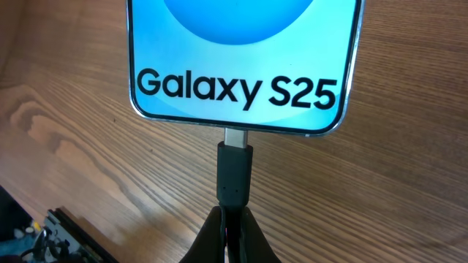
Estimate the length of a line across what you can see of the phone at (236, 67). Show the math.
Real size ≈ 6.9 cm
Edges: (129, 67), (353, 67)
Size in the image = 353 − 129 = 224 px
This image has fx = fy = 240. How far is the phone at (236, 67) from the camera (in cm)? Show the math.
Depth = focal length × real size ÷ size in the image = 240 × 6.9 ÷ 224 = 7.4 cm
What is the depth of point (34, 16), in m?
0.585
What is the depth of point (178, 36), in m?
0.074
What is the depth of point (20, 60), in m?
0.585
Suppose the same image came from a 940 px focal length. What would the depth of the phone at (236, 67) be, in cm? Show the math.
Depth = focal length × real size ÷ size in the image = 940 × 6.9 ÷ 224 = 29.0 cm
